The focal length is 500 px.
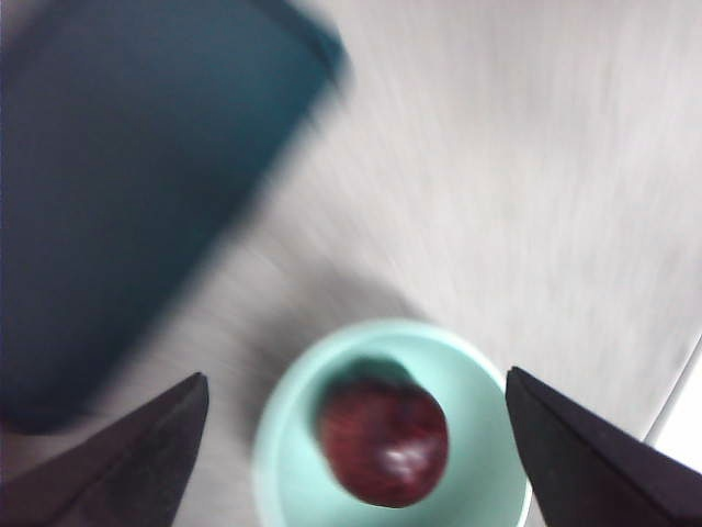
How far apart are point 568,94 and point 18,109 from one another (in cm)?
31.2

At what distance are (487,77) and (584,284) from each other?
0.448 ft

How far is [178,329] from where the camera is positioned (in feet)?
0.867

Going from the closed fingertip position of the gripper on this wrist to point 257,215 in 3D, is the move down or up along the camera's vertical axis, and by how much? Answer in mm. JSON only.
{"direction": "up", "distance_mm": 57}

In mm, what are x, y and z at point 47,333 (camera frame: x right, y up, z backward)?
(-157, -35, -252)

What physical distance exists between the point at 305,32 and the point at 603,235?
0.211 metres

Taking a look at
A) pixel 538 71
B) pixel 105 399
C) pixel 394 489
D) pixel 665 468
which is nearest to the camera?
pixel 665 468

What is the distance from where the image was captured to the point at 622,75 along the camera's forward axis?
12.29 inches

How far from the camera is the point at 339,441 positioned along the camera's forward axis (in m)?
0.220

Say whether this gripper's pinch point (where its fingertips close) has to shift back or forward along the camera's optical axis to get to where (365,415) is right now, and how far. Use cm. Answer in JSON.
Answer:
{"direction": "forward", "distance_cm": 9.5}

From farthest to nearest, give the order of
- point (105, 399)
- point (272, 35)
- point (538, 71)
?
point (538, 71) > point (272, 35) > point (105, 399)

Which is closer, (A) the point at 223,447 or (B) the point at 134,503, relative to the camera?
(B) the point at 134,503

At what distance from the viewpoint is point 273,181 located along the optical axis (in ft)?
0.916

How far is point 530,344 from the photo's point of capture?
287 mm

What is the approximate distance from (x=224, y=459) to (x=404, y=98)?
8.80 inches

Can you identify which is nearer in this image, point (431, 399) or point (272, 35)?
point (431, 399)

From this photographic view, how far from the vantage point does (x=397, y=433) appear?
0.702 ft

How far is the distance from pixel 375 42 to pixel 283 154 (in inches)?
3.48

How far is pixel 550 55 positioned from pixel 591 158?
68mm

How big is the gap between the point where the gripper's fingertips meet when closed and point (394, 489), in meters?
0.113

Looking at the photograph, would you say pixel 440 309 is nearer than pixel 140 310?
No

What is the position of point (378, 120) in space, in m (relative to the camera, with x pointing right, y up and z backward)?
(0.011, 0.084, -0.290)

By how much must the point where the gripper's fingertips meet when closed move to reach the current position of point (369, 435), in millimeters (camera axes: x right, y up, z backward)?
(3, -44, -91)

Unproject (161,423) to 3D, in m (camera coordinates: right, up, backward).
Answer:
(-0.039, -0.031, -0.098)

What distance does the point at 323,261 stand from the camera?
0.278m

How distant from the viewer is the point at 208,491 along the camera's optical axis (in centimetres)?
25.7

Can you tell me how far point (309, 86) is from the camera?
281mm
